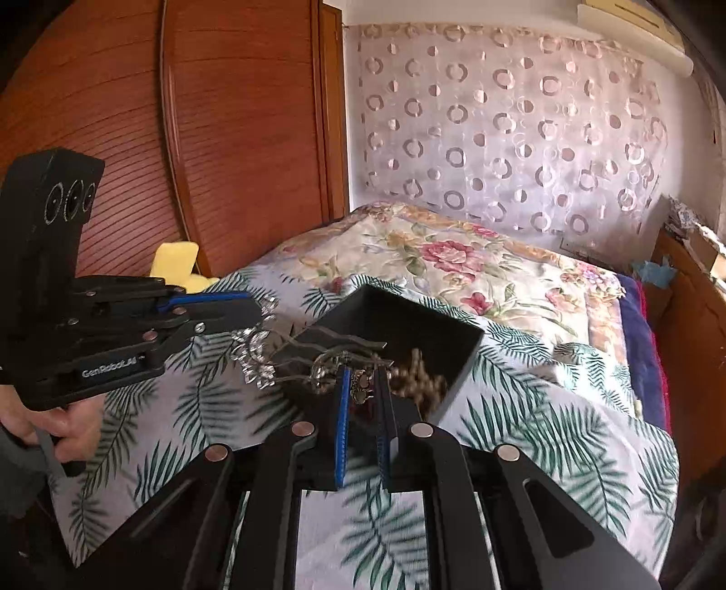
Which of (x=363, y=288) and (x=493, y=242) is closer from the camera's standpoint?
(x=363, y=288)

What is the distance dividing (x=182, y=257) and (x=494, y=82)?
1.956 metres

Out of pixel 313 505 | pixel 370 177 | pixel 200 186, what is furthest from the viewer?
pixel 370 177

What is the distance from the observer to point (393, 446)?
75 millimetres

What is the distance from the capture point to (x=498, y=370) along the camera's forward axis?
253 mm

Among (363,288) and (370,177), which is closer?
(363,288)

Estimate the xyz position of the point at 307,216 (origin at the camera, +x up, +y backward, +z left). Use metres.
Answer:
(0.425, -1.268, 0.259)

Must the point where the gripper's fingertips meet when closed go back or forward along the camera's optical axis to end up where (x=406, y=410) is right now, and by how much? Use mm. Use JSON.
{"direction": "back", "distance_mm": 37}

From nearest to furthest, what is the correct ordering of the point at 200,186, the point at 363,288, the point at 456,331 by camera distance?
the point at 456,331 → the point at 363,288 → the point at 200,186

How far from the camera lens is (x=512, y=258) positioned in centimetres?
102.9

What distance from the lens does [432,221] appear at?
1.293 metres

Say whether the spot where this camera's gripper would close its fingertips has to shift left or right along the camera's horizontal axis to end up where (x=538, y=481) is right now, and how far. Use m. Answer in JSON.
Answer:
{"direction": "right", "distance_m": 0.045}

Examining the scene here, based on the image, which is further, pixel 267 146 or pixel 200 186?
pixel 267 146

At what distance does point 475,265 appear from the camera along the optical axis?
983 millimetres

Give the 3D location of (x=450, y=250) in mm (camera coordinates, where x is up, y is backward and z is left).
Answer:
(227, -1083, -362)

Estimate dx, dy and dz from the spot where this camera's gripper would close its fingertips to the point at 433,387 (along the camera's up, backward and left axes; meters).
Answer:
(-0.027, -0.077, -0.055)

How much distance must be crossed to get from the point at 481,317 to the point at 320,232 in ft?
2.401

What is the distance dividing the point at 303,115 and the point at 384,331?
1.143m

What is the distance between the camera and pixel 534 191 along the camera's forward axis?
1501 mm

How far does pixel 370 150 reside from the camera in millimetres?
1987

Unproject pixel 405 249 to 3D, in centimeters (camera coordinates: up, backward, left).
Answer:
(22.0, -107.4, -17.1)

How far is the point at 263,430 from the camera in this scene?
0.704 feet

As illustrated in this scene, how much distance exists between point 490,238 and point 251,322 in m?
1.263

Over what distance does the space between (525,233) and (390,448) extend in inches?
81.51

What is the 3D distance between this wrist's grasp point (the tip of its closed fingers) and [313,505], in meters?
0.119

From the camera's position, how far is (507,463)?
0.060 metres

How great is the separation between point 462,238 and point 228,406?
1.164m
